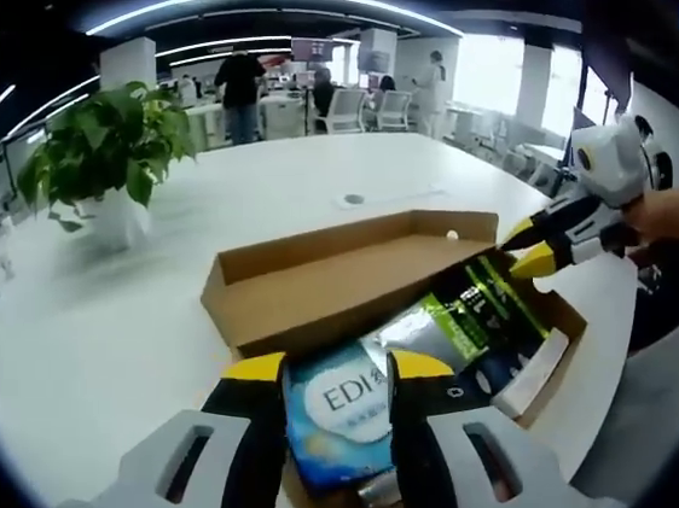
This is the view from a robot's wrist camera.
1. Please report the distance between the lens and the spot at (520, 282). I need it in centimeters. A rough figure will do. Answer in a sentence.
The spot at (520, 282) lies at roughly 23 centimeters from the camera.
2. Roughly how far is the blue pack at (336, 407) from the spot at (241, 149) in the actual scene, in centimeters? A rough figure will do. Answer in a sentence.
The 3D distance between the blue pack at (336, 407) and the spot at (241, 149) comes to 89 centimeters.
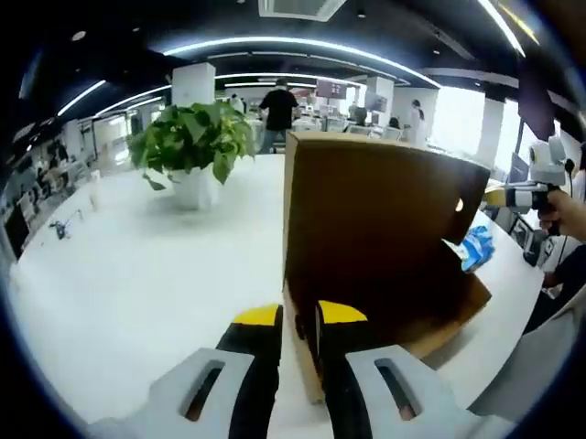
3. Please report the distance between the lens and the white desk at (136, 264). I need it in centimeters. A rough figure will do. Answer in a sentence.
The white desk at (136, 264) lies at roughly 30 centimeters from the camera.
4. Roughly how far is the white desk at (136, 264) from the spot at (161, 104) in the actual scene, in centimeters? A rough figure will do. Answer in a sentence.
The 3D distance between the white desk at (136, 264) and the spot at (161, 104) comes to 612 centimeters.
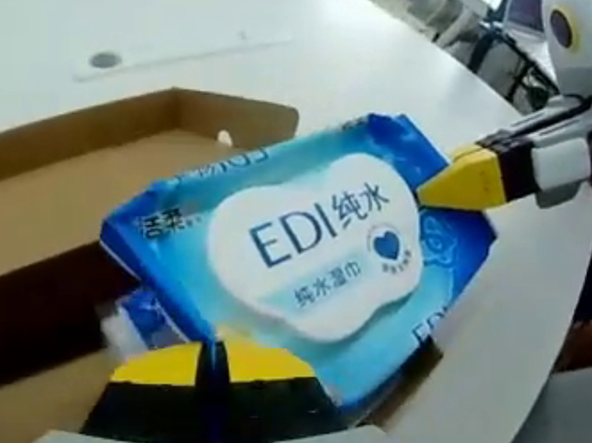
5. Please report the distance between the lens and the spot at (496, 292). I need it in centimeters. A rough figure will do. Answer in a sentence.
The spot at (496, 292) lies at roughly 36 centimeters from the camera.
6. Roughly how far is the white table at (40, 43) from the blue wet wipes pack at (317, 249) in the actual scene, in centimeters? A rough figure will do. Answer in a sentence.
The 3D distance between the white table at (40, 43) and the blue wet wipes pack at (317, 249) comes to 48 centimeters.
